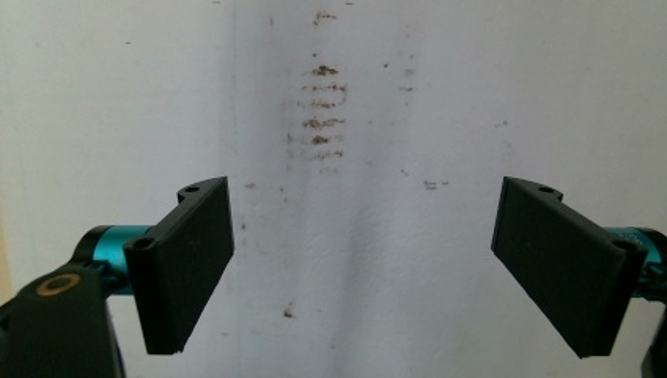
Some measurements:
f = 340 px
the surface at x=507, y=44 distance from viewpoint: 20.6 cm
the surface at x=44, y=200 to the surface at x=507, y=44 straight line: 35.7 cm
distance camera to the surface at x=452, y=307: 24.5 cm
